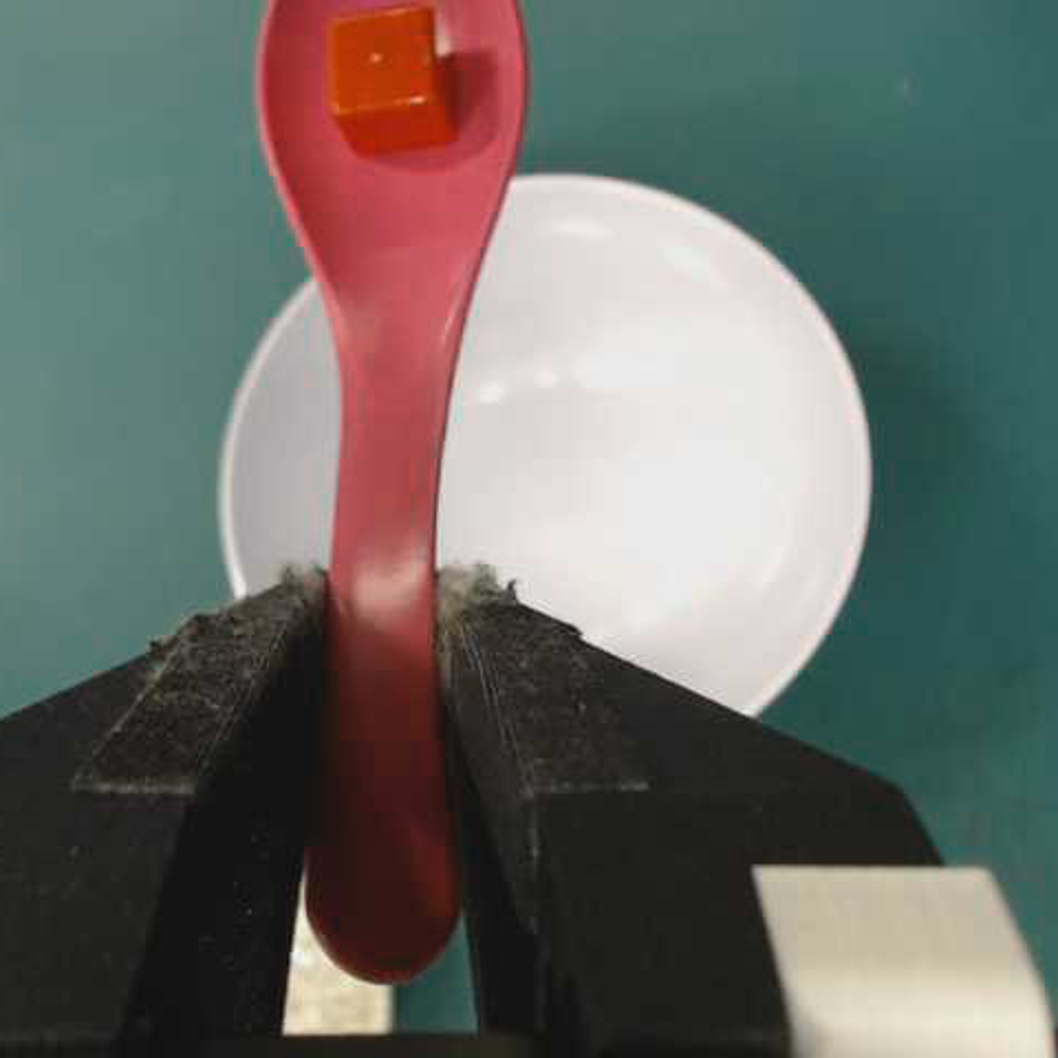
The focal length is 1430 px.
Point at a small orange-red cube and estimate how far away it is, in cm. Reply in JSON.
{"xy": [384, 67], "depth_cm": 15.5}
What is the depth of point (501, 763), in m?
0.098
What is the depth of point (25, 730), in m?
0.100
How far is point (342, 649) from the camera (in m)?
0.142
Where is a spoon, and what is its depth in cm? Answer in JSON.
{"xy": [389, 333], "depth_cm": 15.6}
